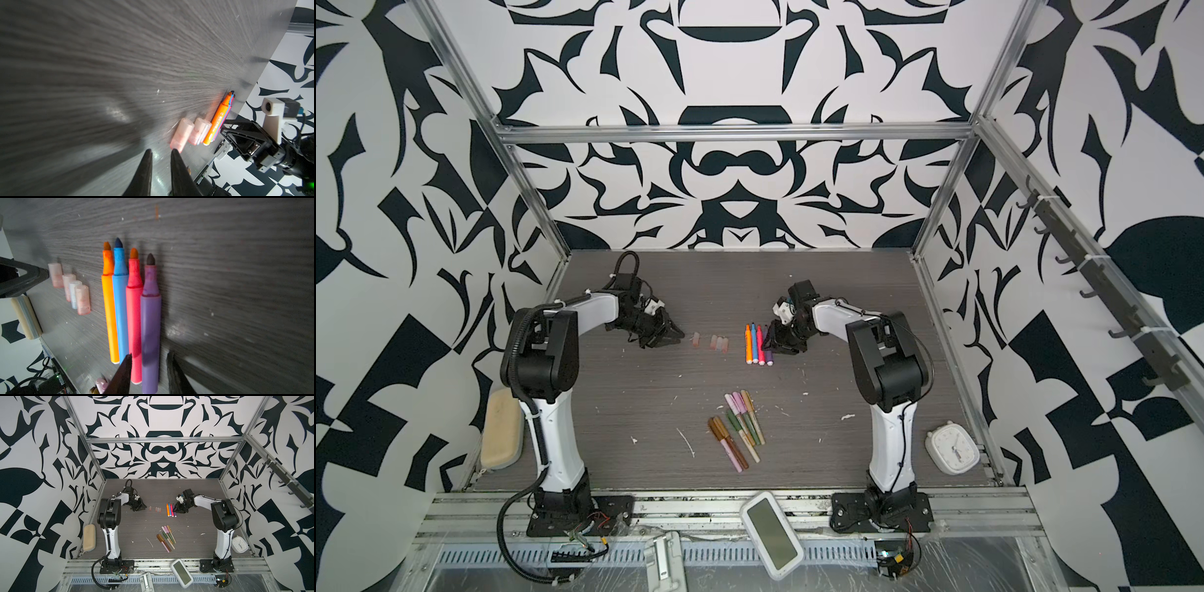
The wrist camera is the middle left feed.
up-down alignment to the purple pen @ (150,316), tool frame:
Up by 0.040 m
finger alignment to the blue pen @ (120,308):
Left by 0.025 m; up by 0.037 m
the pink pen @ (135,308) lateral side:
Left
